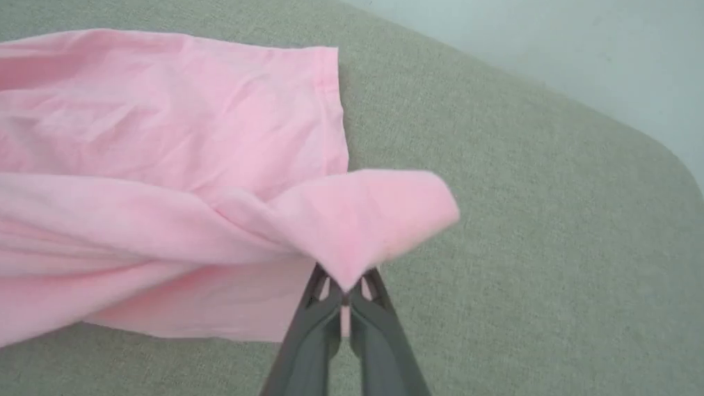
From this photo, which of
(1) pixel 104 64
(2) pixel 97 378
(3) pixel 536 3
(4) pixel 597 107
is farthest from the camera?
(4) pixel 597 107

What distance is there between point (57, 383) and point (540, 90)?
0.454 meters

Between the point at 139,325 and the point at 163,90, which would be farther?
the point at 163,90

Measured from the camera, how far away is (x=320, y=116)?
24.9 centimetres

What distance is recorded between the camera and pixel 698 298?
0.960ft

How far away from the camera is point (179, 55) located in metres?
0.250

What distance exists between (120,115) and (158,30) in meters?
0.101

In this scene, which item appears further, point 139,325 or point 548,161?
point 548,161

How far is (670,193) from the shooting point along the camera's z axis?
349 millimetres

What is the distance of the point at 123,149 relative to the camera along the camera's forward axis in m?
0.208

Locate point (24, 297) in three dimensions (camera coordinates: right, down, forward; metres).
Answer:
(-0.150, 0.045, 0.148)

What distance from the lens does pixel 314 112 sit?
0.819 feet

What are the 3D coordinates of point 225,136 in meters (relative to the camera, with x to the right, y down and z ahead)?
(-0.085, -0.041, 0.230)

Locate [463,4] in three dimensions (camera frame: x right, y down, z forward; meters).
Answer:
(0.142, -0.248, 0.448)

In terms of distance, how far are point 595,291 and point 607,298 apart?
0.45 inches

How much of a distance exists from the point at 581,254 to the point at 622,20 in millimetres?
314

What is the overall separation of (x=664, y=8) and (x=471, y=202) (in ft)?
1.151

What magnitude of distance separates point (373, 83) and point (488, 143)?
0.112 metres

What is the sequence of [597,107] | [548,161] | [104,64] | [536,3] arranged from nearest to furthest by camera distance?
1. [104,64]
2. [548,161]
3. [536,3]
4. [597,107]

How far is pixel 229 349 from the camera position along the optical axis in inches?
7.40

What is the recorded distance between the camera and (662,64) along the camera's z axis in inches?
16.69

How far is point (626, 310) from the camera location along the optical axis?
259 millimetres

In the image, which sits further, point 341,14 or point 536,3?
point 536,3
